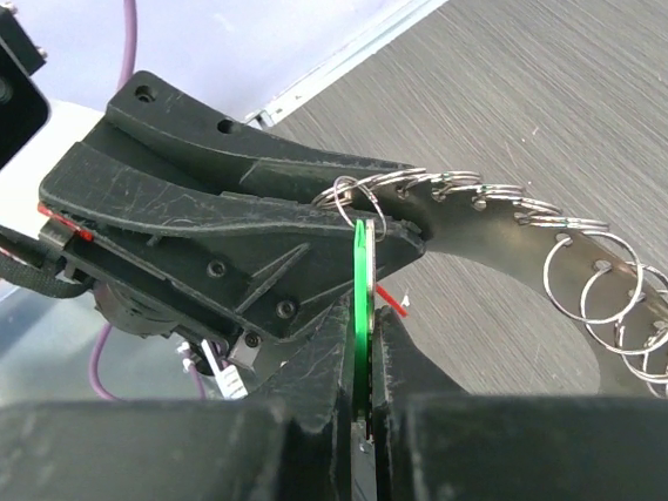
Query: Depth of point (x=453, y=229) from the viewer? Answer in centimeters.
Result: Estimated at 14.3 centimeters.
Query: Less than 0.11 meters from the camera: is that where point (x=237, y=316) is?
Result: nope
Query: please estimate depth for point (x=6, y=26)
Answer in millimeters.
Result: Point (x=6, y=26) sits about 184 millimeters away.
